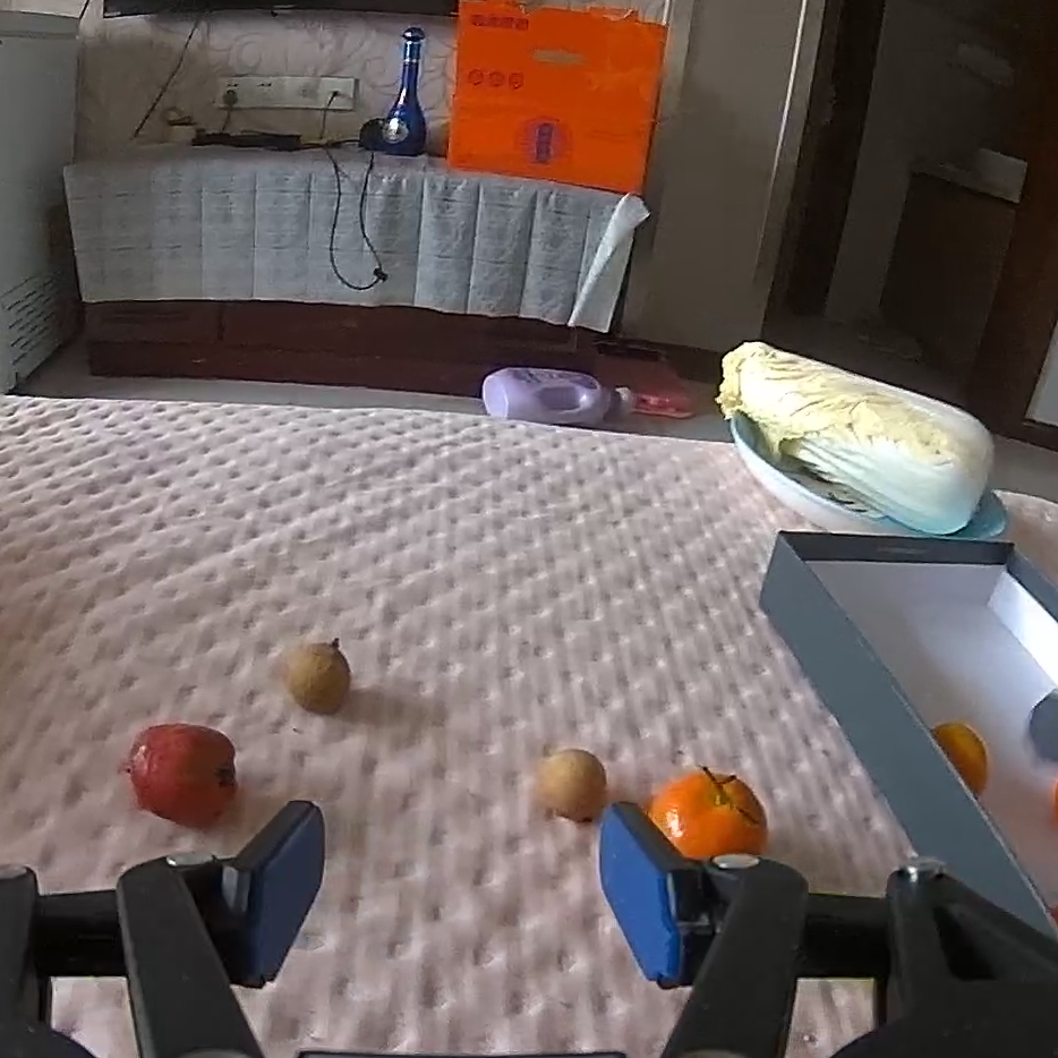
In the camera view, which way is the small yellowish fruit at (569, 779) from the red fruit at (179, 769): left or right? -> right
Is the measured width of the small yellowish fruit at (569, 779) below 0.4 inches? (Y/N) -> N
